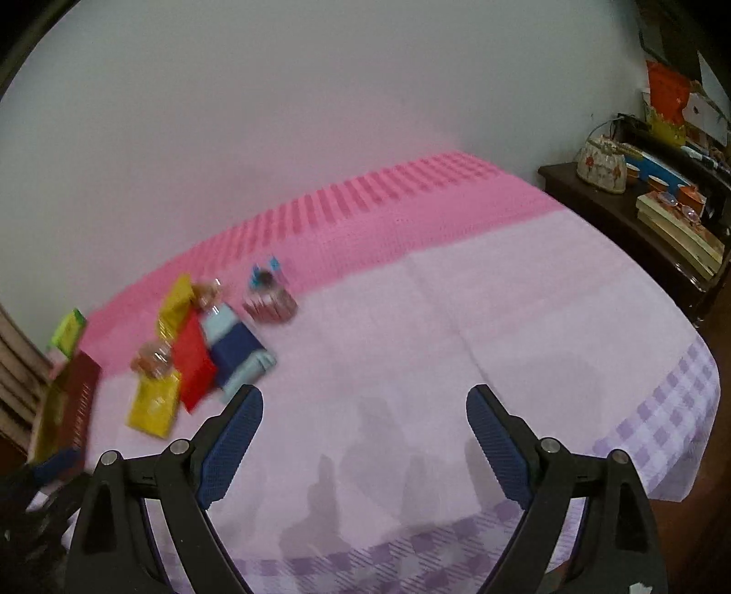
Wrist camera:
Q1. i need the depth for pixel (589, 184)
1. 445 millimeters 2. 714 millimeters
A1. 1

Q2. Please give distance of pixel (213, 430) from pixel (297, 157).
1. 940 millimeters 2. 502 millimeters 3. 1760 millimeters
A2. 2

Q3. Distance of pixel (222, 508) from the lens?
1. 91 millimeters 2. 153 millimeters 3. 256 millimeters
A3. 2

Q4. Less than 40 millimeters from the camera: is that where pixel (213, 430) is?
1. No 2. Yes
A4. 1

